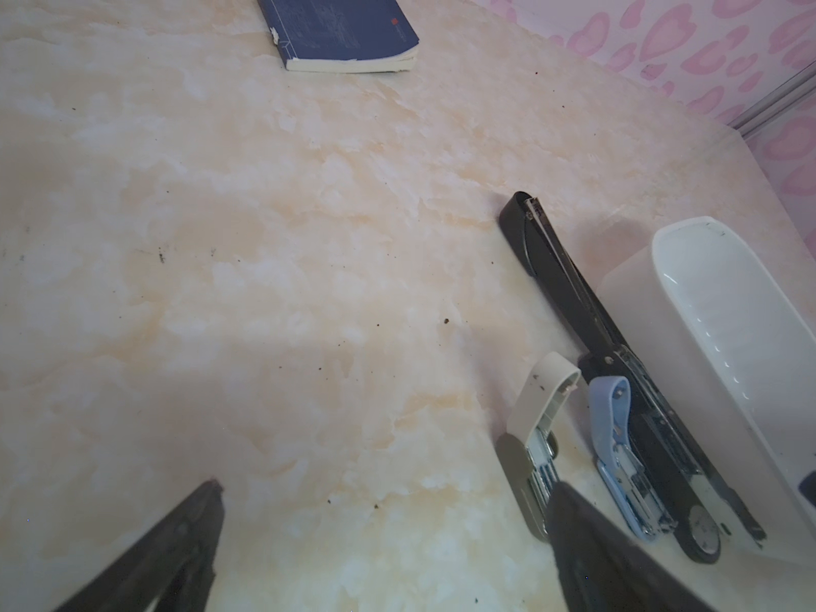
If someone wants to set a spoon beside the blue book on the side opposite the gripper, which side, left or right, in the camera's view should they use?
Left.
For a person standing where the camera is and facing the same way, which hand, right or left, is nearer to the white tray at (x=756, y=389)?
Right.
Seen from the camera, to align the gripper with the blue book, should I move the blue book left or right?
Right.
